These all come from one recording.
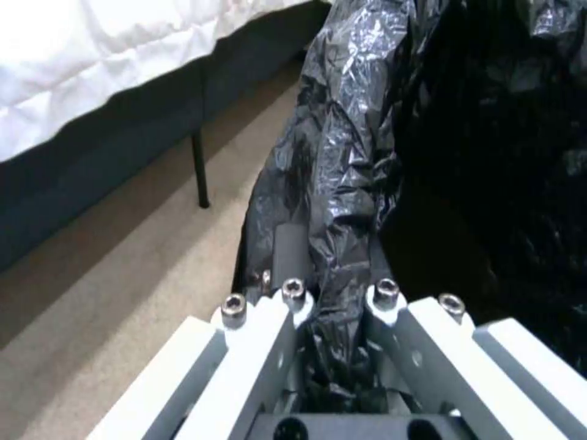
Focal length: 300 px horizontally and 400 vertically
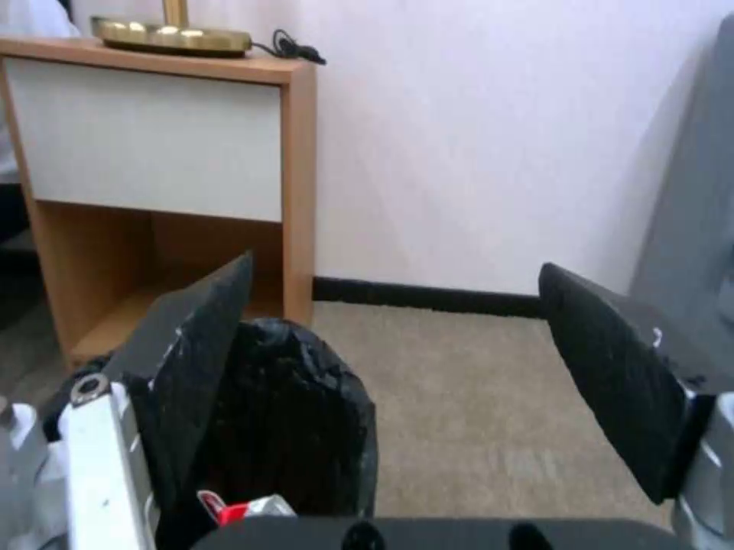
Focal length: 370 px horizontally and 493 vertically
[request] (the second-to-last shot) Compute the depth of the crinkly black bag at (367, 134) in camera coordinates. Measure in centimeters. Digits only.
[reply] 11.5
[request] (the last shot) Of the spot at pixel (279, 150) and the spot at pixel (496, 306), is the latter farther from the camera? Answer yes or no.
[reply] Yes
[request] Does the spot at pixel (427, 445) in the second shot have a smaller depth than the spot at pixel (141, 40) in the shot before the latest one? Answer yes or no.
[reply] No
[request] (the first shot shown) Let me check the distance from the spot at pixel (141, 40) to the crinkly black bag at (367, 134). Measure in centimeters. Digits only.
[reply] 43.0
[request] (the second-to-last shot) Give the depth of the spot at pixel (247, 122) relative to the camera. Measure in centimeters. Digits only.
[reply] 110.0
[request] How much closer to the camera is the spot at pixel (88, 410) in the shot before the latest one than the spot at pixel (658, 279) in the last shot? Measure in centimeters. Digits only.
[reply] 40.9
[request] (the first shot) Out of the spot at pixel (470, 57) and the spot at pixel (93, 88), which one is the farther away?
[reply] spot at pixel (93, 88)
